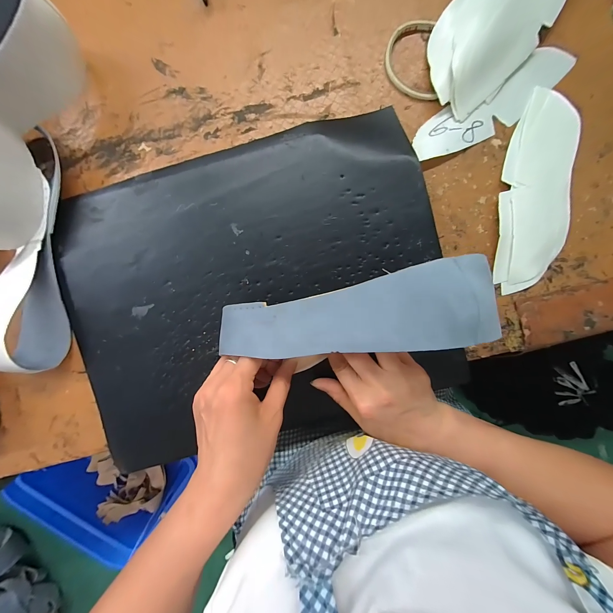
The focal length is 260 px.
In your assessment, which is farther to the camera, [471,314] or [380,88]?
[380,88]

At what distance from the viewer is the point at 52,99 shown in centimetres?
26.3

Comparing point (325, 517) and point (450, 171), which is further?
point (450, 171)

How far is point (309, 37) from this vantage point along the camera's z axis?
0.29 metres

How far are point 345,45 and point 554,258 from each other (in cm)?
33.7

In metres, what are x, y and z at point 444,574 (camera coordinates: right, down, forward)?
(0.081, 0.158, 0.152)

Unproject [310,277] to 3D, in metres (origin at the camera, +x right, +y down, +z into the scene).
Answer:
(0.004, -0.031, 0.284)

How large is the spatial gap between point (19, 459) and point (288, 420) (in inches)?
13.06

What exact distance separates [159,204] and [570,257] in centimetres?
46.5

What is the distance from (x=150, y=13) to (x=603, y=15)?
0.50 m

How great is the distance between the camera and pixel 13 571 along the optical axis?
0.95 meters

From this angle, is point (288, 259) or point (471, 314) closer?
point (471, 314)

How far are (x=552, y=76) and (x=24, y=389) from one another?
2.318 feet

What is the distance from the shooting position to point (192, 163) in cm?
28.1

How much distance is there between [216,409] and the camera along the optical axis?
0.681 ft

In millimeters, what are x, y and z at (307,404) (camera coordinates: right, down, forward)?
(1, 143, 378)

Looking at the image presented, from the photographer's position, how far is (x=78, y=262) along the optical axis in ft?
0.93

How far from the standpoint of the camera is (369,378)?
23.5 centimetres

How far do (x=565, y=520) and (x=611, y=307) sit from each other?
0.23 metres

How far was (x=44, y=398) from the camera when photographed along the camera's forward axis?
311mm

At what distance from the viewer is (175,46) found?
0.29 m
